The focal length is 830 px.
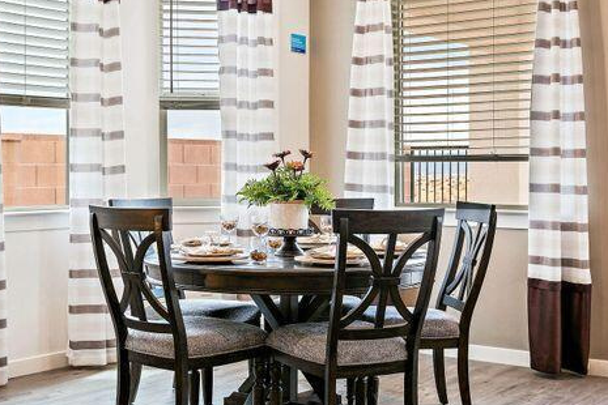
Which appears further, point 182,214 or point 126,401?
point 182,214

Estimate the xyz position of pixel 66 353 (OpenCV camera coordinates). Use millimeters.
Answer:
(-1376, 873, 4789)

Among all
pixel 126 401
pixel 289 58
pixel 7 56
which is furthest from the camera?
pixel 289 58

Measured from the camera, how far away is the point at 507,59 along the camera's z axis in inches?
198

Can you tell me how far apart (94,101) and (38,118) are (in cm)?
33

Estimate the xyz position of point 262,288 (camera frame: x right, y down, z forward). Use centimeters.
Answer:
(-16, 32, 308)

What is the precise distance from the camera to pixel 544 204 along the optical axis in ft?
15.2

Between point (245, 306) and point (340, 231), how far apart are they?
1.09 meters

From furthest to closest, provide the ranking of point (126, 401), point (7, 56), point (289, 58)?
point (289, 58) > point (7, 56) > point (126, 401)

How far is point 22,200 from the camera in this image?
4.66 metres

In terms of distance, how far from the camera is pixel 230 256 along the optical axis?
3.31 metres

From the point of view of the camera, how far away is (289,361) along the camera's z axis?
3265mm

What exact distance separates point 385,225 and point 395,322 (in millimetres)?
626

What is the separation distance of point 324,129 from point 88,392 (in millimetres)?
2417

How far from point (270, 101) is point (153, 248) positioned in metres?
1.56

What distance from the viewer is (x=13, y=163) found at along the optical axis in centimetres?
462

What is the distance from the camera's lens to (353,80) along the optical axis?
5.37m

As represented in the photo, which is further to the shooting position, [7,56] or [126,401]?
[7,56]

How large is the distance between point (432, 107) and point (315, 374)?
2629 millimetres

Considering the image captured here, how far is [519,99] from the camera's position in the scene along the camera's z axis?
4998mm

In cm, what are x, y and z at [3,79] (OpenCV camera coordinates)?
(-167, -68, 455)

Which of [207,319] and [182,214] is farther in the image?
[182,214]

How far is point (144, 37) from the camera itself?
203 inches
